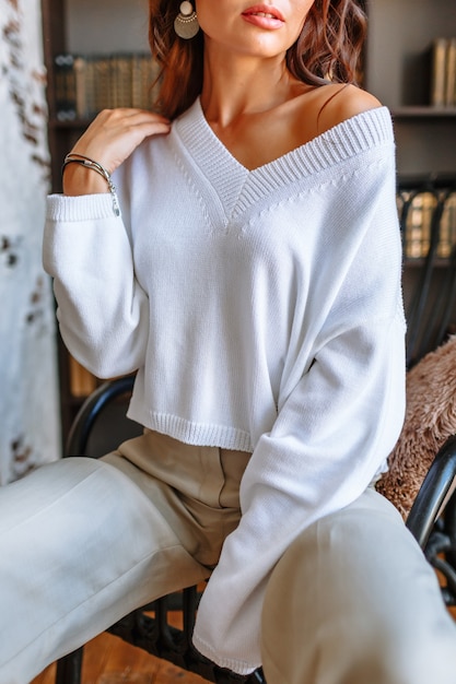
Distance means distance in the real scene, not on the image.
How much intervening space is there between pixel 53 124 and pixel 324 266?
1855 mm

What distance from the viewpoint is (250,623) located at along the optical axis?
2.88ft

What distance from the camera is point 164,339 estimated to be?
1.03 meters

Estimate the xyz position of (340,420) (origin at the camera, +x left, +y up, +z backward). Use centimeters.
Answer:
(-13, -9, -86)

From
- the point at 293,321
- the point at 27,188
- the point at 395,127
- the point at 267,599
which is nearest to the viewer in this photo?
the point at 267,599

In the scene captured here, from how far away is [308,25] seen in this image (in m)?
1.07

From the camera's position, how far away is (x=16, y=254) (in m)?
2.23

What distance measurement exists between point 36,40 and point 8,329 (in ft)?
3.15

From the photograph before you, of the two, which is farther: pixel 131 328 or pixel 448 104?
pixel 448 104

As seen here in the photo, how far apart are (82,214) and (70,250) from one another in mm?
52

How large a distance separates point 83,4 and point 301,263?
85.5 inches

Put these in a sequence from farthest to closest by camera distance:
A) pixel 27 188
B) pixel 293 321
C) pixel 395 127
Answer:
pixel 395 127 > pixel 27 188 > pixel 293 321

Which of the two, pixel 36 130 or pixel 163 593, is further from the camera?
pixel 36 130

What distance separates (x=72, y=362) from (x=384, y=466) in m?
1.84

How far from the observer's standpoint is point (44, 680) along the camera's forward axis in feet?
5.43

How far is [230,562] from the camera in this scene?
874mm

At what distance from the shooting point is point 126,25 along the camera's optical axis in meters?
2.68

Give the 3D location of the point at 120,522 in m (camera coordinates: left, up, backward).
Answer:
(0.14, -0.24, -0.98)

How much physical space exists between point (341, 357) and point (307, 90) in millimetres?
410

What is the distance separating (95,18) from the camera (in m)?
2.69

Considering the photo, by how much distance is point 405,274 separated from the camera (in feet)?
9.31

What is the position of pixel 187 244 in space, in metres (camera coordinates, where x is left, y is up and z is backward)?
(0.05, 0.13, -1.01)
